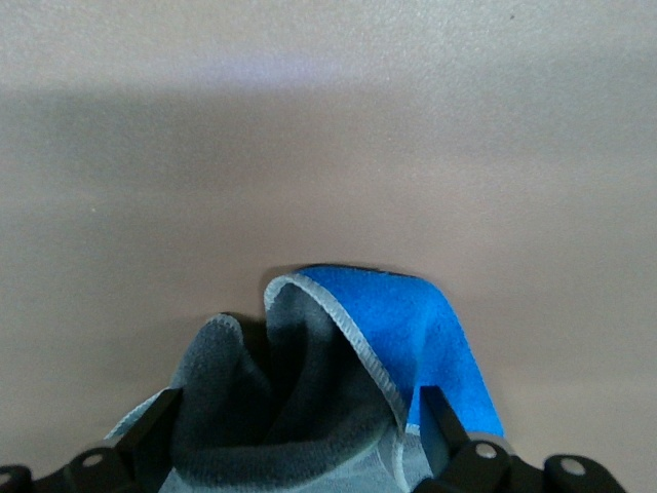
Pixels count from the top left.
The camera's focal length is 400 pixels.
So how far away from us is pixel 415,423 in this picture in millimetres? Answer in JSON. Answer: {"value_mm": 141}
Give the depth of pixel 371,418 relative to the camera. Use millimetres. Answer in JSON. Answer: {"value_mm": 134}
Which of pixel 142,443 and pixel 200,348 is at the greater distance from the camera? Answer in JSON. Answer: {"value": "pixel 200,348"}
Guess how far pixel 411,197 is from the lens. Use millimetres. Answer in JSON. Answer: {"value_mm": 150}
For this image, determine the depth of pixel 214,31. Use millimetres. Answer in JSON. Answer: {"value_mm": 125}
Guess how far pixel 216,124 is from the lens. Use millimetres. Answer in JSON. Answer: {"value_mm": 137}
